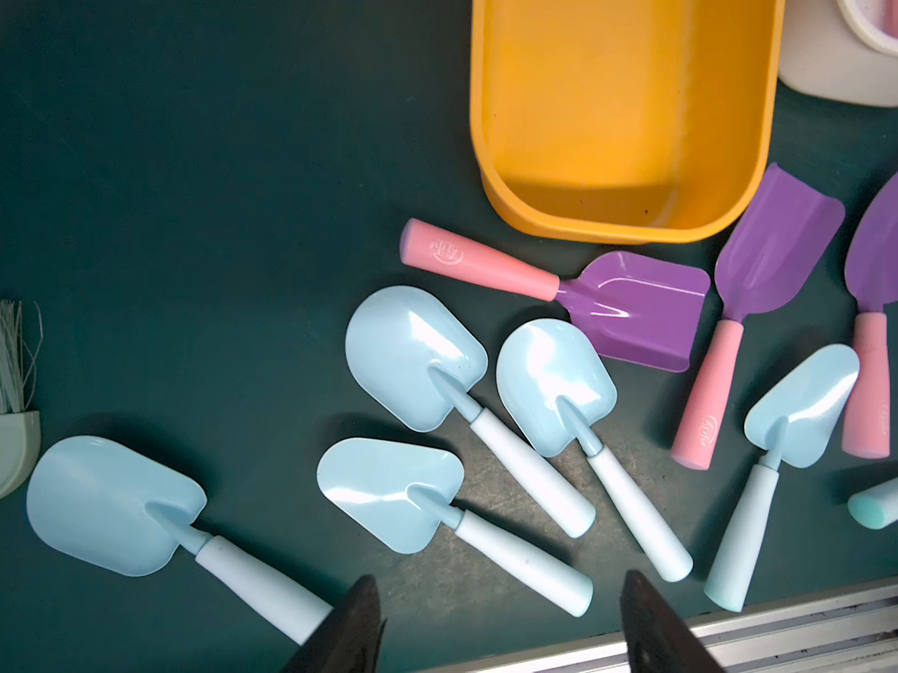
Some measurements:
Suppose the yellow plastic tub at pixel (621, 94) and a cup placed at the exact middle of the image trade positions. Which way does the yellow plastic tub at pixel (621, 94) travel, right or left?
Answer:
Left.
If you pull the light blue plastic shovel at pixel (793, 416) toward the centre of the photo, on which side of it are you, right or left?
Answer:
Left.
